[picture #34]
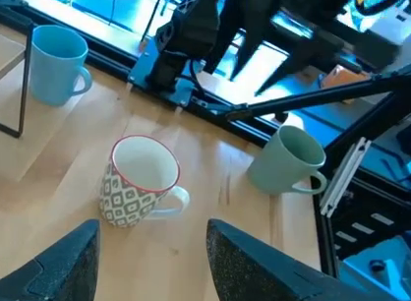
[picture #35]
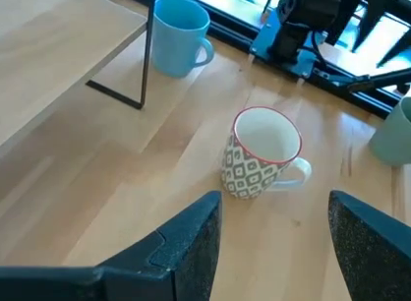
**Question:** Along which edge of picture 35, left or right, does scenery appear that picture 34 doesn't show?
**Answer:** left

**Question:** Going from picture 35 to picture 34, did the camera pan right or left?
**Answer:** right

